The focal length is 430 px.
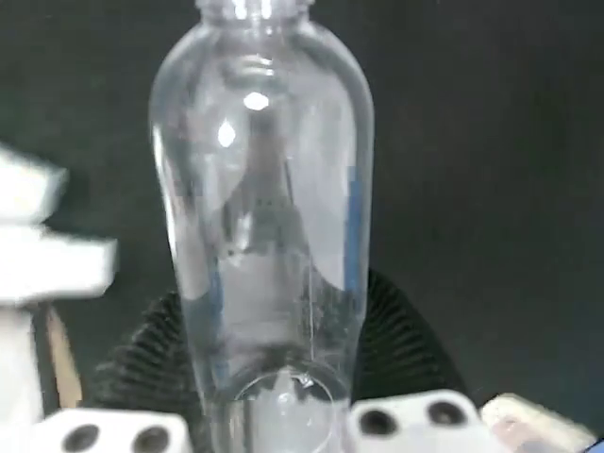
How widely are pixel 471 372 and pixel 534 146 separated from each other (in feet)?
0.375

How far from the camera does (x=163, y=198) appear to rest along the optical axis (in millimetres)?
159

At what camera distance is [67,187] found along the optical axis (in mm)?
153

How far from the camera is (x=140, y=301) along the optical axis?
176 millimetres

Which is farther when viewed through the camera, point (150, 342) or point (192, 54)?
point (192, 54)

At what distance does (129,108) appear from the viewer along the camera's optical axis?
145 mm

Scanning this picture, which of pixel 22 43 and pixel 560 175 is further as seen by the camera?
pixel 560 175

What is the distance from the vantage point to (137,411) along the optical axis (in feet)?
0.267

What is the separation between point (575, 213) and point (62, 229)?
209mm

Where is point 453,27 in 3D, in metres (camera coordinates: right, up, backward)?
(0.054, 0.067, -0.149)

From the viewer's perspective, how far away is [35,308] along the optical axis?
0.171m

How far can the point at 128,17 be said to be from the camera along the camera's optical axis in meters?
0.134

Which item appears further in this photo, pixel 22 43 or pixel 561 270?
pixel 561 270

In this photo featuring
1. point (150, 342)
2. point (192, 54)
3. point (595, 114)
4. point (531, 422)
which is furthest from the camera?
point (531, 422)

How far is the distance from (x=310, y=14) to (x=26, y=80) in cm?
9.3

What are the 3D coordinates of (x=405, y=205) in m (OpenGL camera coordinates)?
(0.044, 0.007, -0.174)

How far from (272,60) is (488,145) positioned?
9.3 cm

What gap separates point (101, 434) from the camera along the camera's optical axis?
0.246 ft

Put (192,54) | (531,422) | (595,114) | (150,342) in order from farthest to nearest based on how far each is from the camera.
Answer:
(531,422) → (595,114) → (192,54) → (150,342)

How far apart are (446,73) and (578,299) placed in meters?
0.131

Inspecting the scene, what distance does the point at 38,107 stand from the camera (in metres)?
0.141

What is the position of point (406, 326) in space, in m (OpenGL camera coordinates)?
(0.026, -0.025, -0.103)

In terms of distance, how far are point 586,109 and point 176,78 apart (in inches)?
6.09
